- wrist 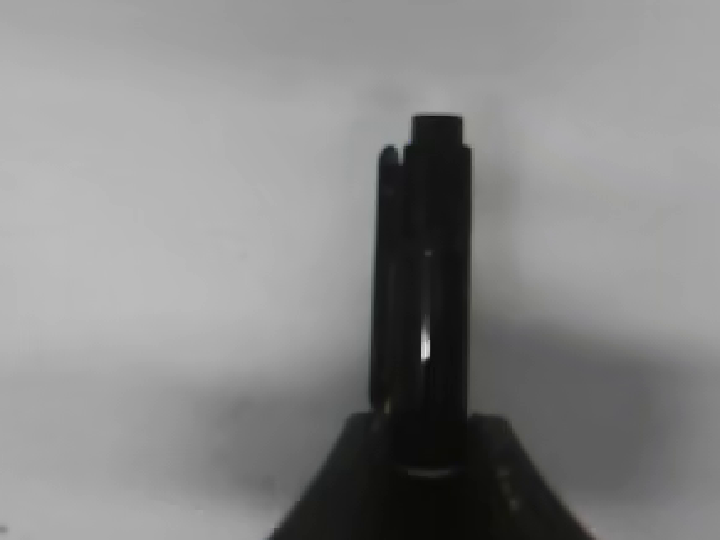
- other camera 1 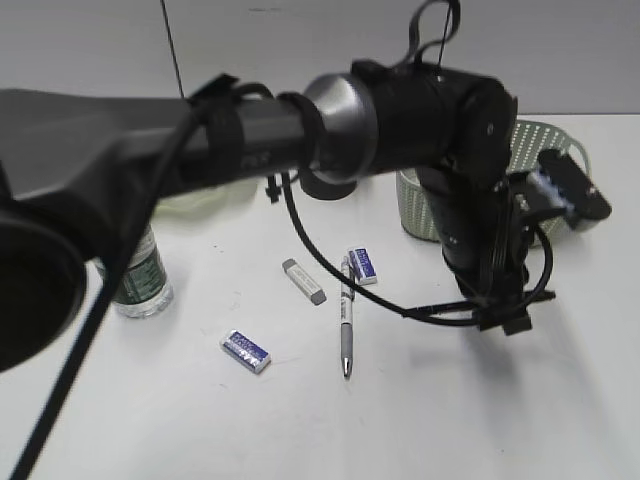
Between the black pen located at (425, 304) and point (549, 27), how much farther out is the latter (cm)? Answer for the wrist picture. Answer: 4.1
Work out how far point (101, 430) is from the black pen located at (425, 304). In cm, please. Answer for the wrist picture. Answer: 8.3
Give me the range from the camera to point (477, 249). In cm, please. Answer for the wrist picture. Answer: 15.9
